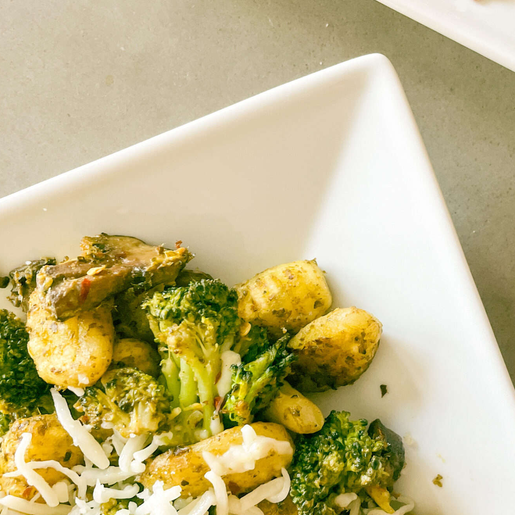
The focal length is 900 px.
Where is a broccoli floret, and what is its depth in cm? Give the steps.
Location: (193, 338)
Endpoints: (195, 282), (207, 427)
Apparent size = sqrt((207 - 195)**2 + (427 - 282)**2) = 145 px
True size ~ 3.2 cm
Distance = focal length * true size / apparent size = 900 * 3.2 / 145 = 19.9 cm
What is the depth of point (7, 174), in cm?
26.2
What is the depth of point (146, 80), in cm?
26.0
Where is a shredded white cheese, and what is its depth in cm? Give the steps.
Location: (79, 433)
Endpoints: (50, 391), (105, 468)
Apparent size = sqrt((105 - 50)**2 + (468 - 391)**2) = 95 px
True size ~ 2.1 cm
Distance = focal length * true size / apparent size = 900 * 2.1 / 95 = 19.9 cm
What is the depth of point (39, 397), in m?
0.206
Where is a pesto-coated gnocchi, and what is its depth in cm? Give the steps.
Location: (218, 446)
Endpoints: (140, 478), (292, 448)
Apparent size = sqrt((292 - 140)**2 + (478 - 448)**2) = 155 px
True size ~ 3.3 cm
Distance = focal length * true size / apparent size = 900 * 3.3 / 155 = 19.2 cm
